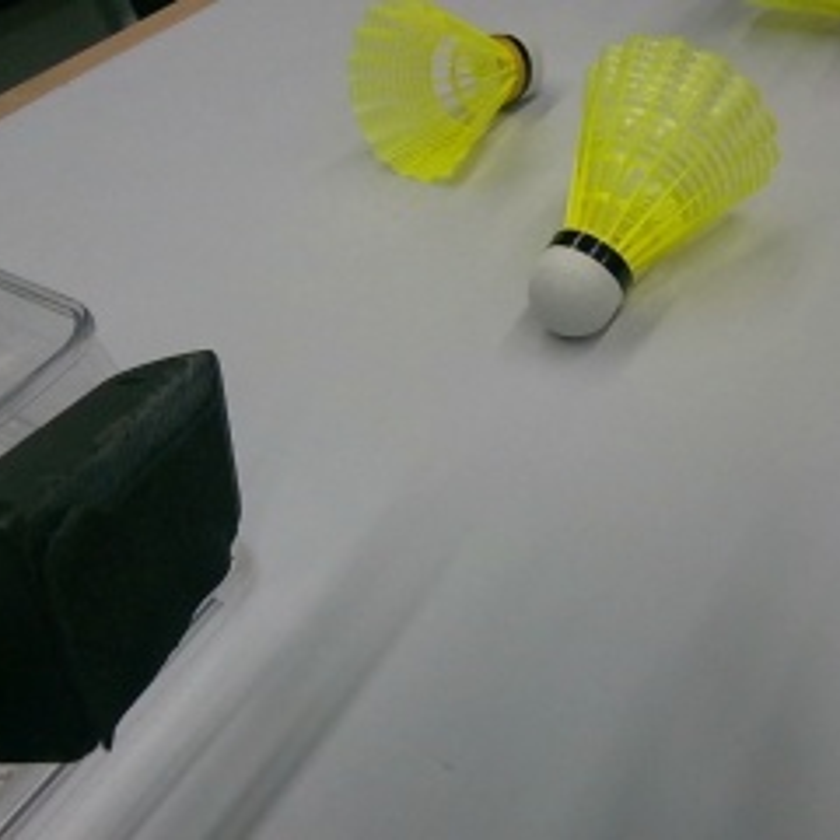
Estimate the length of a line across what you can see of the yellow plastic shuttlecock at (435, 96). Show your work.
Actual size ≈ 5.6 cm
Edge pixels: (352, 62), (491, 119)
Size in the image = √((491 - 352)² + (119 - 62)²) = 150 px
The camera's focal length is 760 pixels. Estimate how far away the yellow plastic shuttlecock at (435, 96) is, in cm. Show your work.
Distance from the camera = focal length × actual size / size in the image = 760 × 5.6 / 150 = 28.4 cm
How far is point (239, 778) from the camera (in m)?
0.151
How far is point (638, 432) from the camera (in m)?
0.198
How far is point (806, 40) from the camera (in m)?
0.337
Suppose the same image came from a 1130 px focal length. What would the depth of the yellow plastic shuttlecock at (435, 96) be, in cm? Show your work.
Distance from the camera = focal length × actual size / size in the image = 1130 × 5.6 / 150 = 42.2 cm
